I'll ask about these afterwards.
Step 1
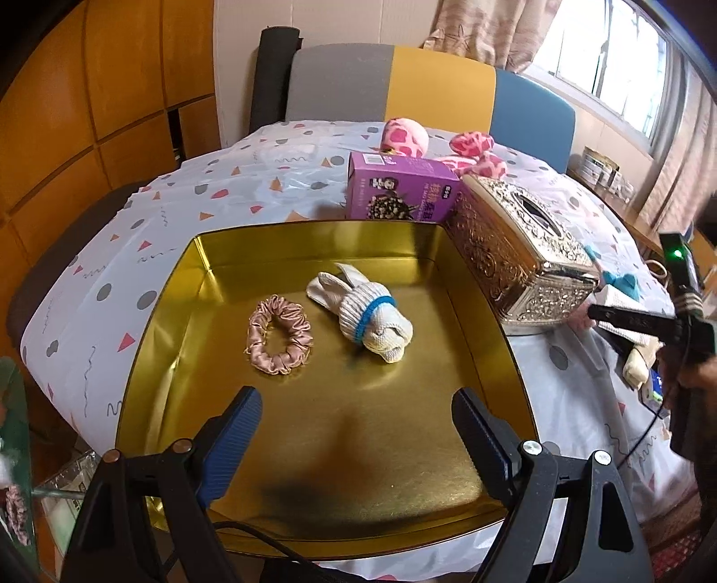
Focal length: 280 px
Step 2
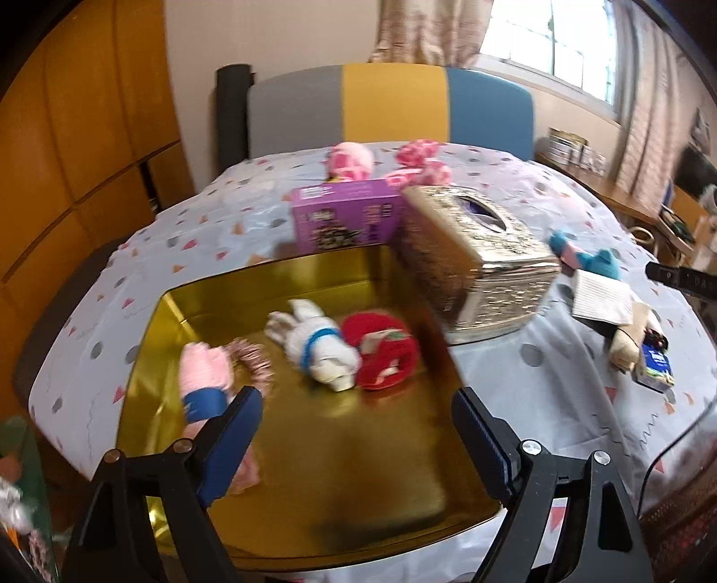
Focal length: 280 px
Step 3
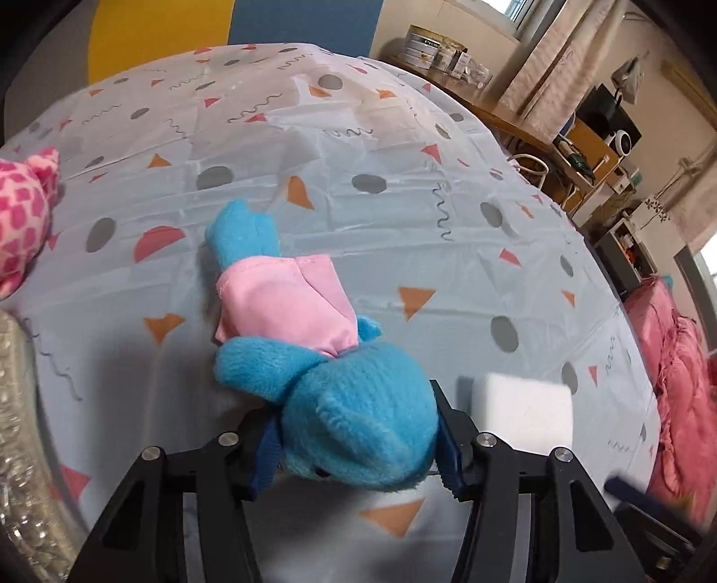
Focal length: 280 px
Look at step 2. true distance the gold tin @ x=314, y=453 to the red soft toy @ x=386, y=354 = 10 centimeters.
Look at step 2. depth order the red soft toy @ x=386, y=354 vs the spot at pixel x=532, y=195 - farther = The spot at pixel x=532, y=195.
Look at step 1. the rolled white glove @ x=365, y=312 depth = 20 centimeters.
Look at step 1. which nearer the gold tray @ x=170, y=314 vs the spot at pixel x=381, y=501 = The spot at pixel x=381, y=501.
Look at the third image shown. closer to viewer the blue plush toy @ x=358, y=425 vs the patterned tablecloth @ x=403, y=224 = The blue plush toy.
